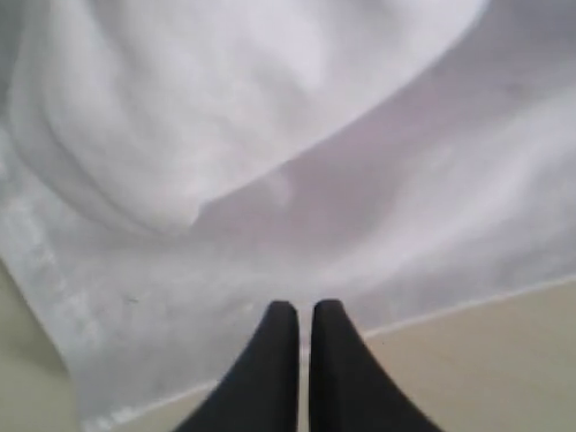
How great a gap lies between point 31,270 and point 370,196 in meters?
0.136

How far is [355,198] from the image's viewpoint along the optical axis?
0.605ft

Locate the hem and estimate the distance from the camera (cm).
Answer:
(493, 297), 18.2 cm

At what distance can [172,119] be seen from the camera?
0.189 m

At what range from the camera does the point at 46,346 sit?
0.238 metres

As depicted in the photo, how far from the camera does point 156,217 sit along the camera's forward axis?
0.203 meters

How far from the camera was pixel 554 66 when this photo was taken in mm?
157

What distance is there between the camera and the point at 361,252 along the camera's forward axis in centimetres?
19.0

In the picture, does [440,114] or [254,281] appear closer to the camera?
[440,114]

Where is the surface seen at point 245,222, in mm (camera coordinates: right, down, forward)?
(-15, 2, 197)

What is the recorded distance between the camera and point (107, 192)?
0.202 meters

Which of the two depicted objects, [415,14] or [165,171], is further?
[165,171]

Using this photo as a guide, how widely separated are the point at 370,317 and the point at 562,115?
8.9 centimetres

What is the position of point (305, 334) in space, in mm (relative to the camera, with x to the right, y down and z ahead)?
(3, 21, 101)

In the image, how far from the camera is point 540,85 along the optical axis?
15.9 cm

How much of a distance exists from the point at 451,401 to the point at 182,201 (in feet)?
0.379

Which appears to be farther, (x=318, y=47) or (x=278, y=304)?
(x=318, y=47)
